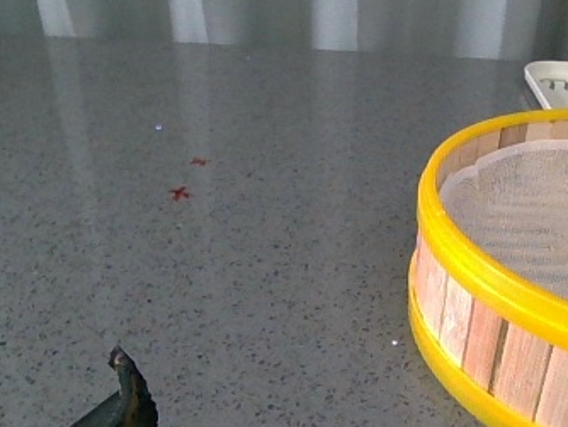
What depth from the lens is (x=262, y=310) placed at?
1.051 feet

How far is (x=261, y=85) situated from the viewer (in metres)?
0.631

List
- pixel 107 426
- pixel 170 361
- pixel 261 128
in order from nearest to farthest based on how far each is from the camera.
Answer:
pixel 107 426 → pixel 170 361 → pixel 261 128

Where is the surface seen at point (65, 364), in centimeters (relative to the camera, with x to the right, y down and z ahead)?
(-9.0, 6.3, 29.0)

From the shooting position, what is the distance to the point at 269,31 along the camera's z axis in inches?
29.30

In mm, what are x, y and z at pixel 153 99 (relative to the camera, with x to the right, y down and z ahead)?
(-107, -95, 598)

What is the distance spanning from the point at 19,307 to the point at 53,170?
15.6 cm

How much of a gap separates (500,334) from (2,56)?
626 millimetres

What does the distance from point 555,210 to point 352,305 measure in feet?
0.392

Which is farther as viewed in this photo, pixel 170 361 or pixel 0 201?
pixel 0 201

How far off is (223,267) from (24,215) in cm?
13.3

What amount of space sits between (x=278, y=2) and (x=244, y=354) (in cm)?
52.2

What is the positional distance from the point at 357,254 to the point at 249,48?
17.41 inches

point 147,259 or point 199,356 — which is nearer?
point 199,356

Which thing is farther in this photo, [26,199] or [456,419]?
[26,199]

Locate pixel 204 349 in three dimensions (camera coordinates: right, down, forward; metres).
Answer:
(-0.033, 0.059, 0.296)

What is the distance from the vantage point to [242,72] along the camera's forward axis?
0.668 m

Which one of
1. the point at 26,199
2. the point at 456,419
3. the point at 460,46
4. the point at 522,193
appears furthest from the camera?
the point at 460,46

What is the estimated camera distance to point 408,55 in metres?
0.736

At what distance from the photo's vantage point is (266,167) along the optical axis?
46.8 centimetres

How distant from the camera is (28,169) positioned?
46.8cm

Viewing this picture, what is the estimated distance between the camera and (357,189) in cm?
43.4

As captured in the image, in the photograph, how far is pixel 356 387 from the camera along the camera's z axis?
0.271 m
